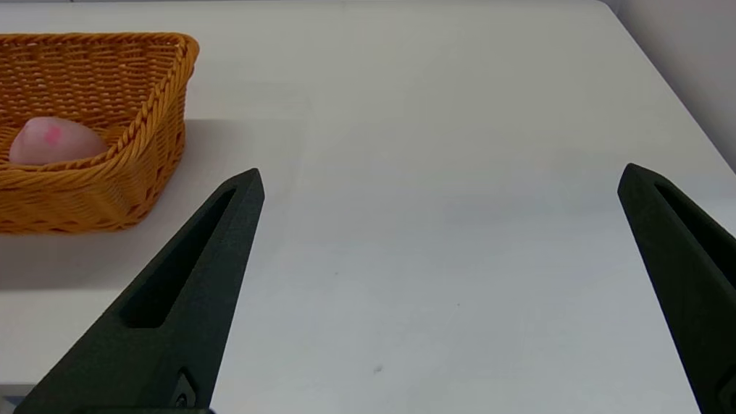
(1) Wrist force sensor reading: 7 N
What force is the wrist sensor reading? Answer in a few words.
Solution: 7 N
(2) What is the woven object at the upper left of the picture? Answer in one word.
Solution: Basket
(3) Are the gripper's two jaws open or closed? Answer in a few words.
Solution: They are open.
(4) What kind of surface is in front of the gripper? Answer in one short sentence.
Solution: It is a smooth white tabletop.
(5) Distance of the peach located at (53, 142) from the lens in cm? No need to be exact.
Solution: 36 centimetres.
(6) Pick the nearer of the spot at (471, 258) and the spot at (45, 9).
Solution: The spot at (471, 258).
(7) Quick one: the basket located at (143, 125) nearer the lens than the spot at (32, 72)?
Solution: Yes.
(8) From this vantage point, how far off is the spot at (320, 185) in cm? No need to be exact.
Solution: 39 centimetres.
